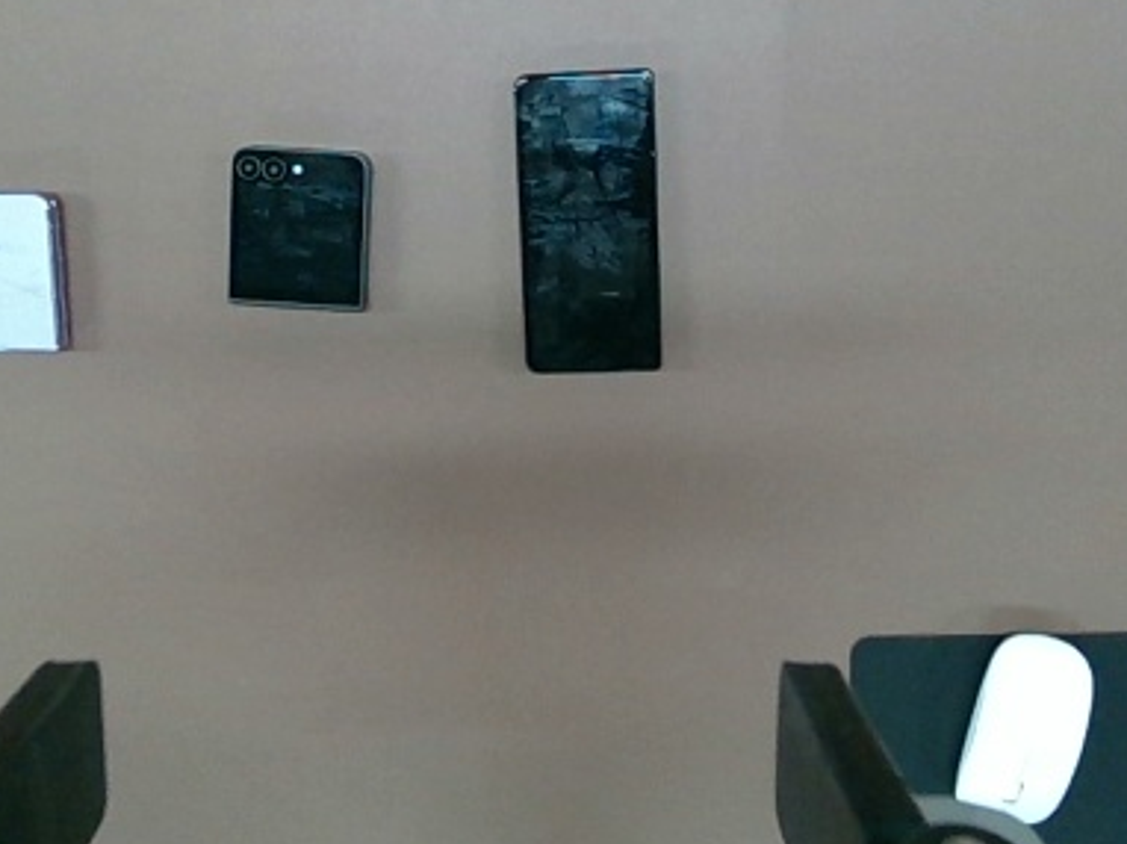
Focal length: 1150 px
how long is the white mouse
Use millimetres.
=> 103
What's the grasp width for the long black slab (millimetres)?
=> 70
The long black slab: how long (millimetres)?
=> 156
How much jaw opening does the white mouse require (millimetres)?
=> 63
